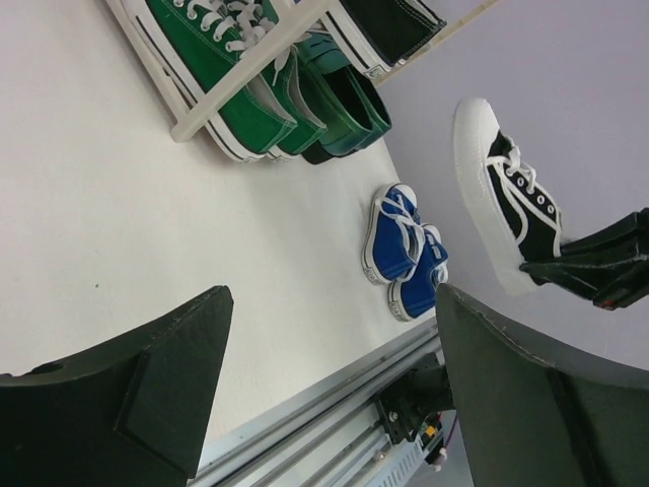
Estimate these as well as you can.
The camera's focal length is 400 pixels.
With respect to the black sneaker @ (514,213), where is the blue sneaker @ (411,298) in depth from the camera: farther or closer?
Farther.

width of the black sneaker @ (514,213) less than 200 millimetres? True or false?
True.

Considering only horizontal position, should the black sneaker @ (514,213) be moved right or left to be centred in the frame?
Left.

